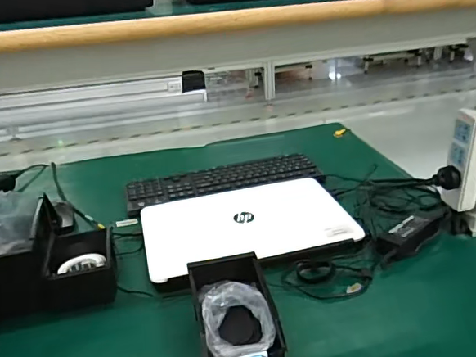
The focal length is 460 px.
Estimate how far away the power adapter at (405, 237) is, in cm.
80.4
